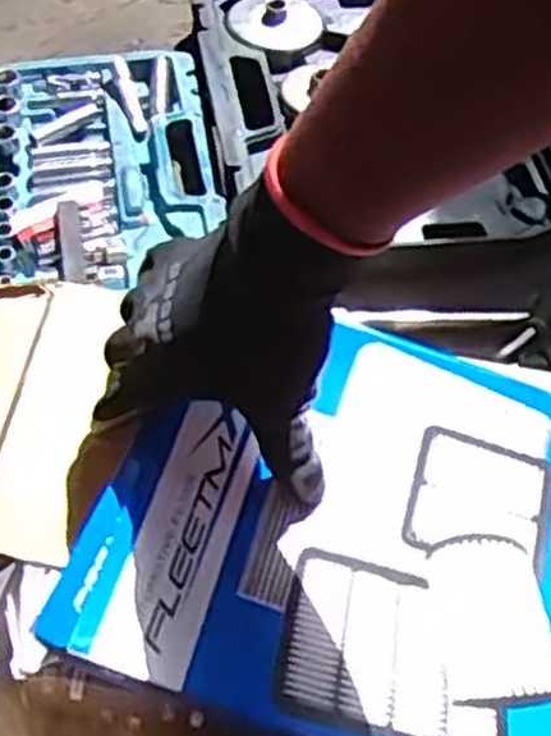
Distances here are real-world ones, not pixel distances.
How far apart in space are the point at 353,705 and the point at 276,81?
0.568 meters

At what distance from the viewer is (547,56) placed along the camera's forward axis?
29.2cm

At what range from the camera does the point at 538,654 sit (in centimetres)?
44.8

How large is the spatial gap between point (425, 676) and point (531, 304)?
35.5 cm

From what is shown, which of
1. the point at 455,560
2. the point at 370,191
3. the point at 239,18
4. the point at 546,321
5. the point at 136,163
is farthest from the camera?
the point at 239,18

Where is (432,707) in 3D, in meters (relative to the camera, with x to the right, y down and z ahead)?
(0.068, 0.147, 0.428)

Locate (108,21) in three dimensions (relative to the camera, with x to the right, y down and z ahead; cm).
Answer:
(-16.7, -34.5, 89.8)

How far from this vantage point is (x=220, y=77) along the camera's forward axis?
798mm

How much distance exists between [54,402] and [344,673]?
21.1 cm

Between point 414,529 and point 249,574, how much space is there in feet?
0.276

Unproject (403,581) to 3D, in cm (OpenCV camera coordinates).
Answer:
(5.9, 9.9, 45.3)

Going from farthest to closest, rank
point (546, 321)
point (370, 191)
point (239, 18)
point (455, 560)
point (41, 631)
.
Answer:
point (239, 18) → point (546, 321) → point (455, 560) → point (41, 631) → point (370, 191)

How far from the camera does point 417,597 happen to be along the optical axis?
45.1 cm

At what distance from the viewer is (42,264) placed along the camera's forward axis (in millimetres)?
686

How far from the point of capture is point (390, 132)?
1.048 feet

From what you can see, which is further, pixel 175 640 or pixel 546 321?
pixel 546 321

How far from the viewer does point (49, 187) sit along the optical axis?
2.402 feet

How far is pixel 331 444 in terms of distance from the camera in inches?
18.77

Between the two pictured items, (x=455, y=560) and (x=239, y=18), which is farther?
(x=239, y=18)

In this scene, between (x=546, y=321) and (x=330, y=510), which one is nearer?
(x=330, y=510)

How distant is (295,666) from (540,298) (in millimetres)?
386

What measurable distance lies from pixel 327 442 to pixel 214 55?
0.462m

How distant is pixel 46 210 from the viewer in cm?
71.0
